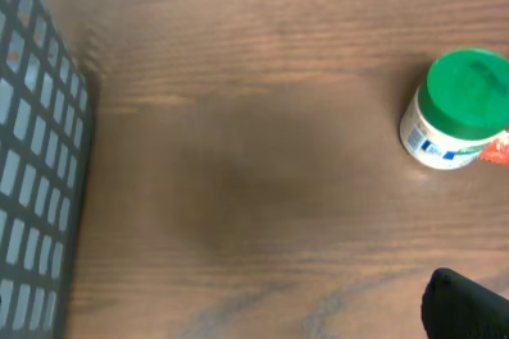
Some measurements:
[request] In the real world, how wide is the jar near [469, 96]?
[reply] roughly 2.4 in
